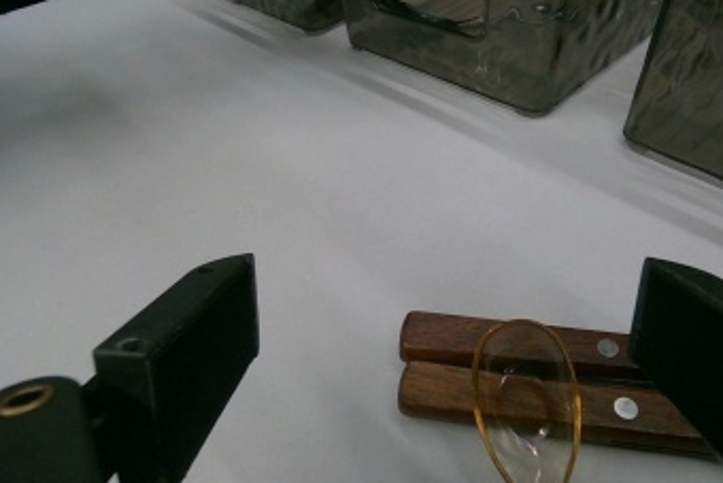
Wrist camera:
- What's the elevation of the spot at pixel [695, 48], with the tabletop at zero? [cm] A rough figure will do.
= 5
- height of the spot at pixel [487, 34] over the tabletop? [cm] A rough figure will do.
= 3
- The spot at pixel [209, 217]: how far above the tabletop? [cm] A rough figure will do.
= 0
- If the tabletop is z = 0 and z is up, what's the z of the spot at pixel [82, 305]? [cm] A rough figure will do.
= 0
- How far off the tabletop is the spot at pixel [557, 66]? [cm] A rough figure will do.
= 2
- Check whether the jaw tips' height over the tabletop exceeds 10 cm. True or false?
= False.
